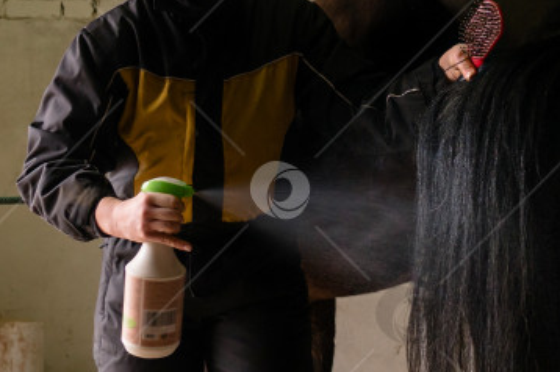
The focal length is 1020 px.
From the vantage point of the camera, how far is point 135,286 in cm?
141

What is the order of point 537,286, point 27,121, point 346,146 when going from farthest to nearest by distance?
point 27,121 → point 346,146 → point 537,286

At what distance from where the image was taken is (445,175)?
4.58 ft

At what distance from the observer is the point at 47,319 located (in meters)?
5.12

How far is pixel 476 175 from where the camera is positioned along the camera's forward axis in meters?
1.38

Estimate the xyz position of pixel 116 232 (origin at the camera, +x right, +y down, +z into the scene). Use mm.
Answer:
(-216, 60, 1390)

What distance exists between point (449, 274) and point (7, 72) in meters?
4.18

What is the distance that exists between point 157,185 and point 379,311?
154 inches

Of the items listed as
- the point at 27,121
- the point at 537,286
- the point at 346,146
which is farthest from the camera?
the point at 27,121

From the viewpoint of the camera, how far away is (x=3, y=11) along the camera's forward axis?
5.22m

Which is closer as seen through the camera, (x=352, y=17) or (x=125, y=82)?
(x=125, y=82)

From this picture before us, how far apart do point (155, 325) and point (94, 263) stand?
382 cm

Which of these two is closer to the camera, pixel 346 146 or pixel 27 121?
pixel 346 146

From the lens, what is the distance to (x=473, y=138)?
1376mm

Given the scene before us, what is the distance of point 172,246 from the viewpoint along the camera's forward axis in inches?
54.5

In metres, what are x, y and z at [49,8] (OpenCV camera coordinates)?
(-1.17, -0.91, 5.23)

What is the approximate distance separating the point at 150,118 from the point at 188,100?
0.06 m

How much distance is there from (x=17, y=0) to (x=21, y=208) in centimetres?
106

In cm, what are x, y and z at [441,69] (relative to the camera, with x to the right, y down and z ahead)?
(24, -17, 149)

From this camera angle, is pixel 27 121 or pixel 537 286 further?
pixel 27 121

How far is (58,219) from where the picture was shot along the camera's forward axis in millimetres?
1494

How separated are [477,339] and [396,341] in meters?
3.94

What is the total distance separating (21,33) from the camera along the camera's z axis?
5.22 meters
